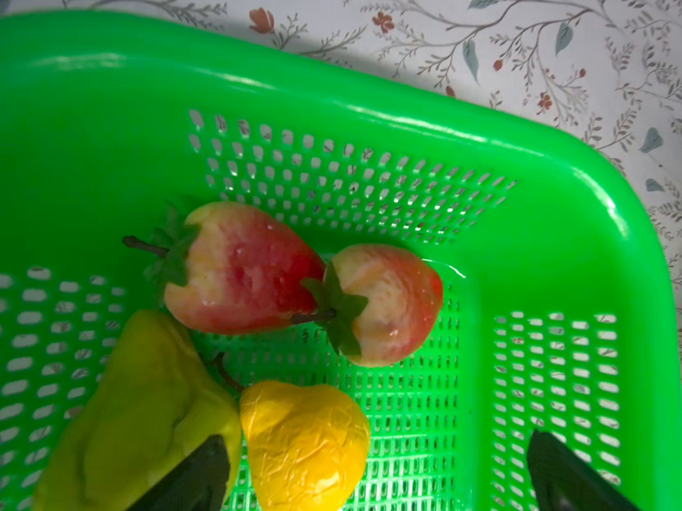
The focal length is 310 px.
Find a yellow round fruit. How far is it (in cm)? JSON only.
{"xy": [305, 452], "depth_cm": 12.6}
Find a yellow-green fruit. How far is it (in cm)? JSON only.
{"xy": [129, 418], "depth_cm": 11.0}
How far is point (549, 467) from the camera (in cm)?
8.5
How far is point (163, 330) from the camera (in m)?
0.138
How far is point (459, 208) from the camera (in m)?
0.154
